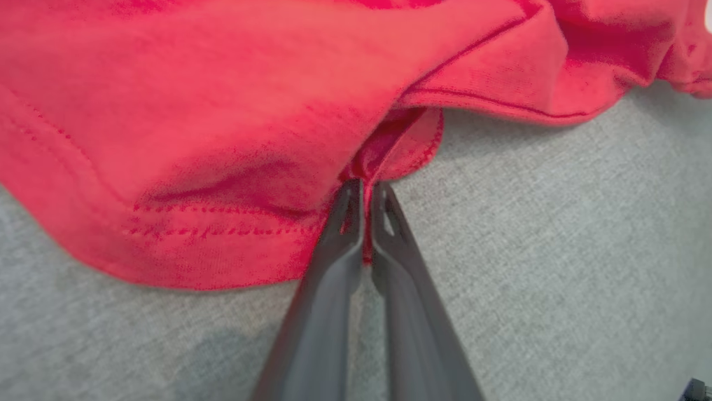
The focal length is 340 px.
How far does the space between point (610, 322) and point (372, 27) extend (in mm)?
123

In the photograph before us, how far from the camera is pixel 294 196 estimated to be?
0.08 meters

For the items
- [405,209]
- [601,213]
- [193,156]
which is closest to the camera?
[193,156]

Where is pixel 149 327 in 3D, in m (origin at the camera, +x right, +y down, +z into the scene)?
(-0.045, 0.027, 0.075)

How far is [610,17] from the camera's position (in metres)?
0.11

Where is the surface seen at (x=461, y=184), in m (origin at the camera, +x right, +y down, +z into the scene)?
(0.033, -0.005, 0.108)

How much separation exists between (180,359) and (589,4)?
15.8 centimetres

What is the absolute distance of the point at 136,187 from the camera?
0.07m

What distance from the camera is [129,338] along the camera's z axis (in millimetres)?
73

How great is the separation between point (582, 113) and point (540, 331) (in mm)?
77

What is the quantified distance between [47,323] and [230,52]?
69 millimetres

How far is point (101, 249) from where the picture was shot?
0.07 metres

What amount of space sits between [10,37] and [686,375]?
238mm

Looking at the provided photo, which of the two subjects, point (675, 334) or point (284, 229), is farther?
point (675, 334)

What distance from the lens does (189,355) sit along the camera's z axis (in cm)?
7.6

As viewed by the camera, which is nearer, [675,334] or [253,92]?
[253,92]

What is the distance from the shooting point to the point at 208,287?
7.9 centimetres

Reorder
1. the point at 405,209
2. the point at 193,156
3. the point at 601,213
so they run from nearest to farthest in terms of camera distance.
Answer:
1. the point at 193,156
2. the point at 405,209
3. the point at 601,213

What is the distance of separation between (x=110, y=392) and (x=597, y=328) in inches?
5.41

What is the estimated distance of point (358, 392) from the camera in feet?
0.28

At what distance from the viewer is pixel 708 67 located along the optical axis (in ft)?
0.40

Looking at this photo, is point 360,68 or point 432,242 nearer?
point 360,68

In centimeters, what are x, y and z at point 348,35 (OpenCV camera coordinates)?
(-0.2, -3.9, 7.8)
